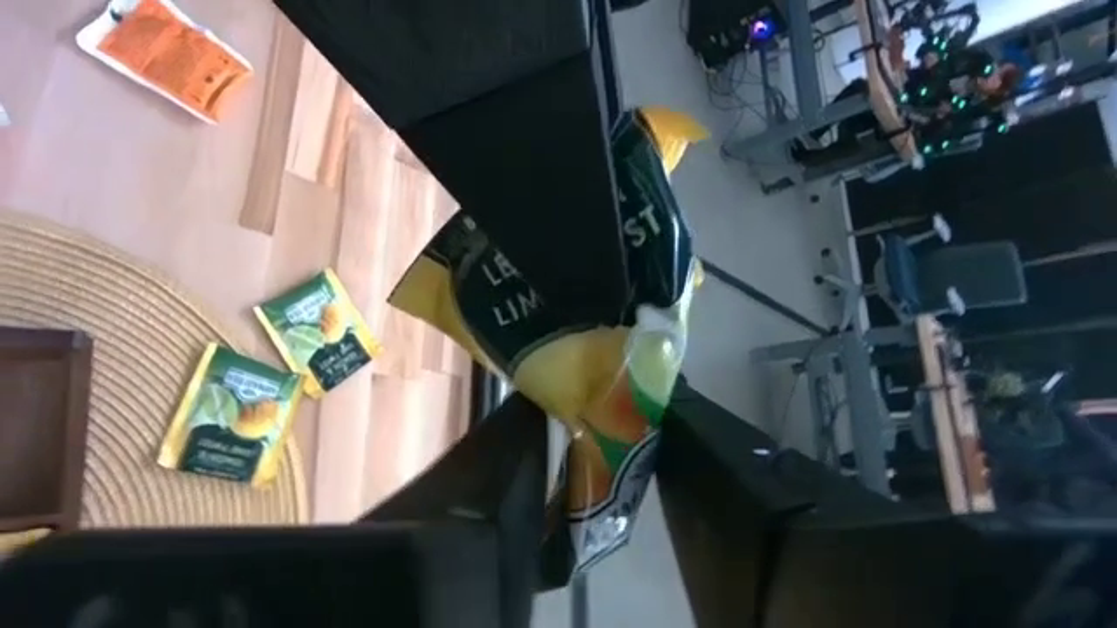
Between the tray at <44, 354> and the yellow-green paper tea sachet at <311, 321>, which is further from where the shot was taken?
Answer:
The yellow-green paper tea sachet.
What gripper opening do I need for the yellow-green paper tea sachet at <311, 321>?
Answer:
Approx. 2.5 inches.
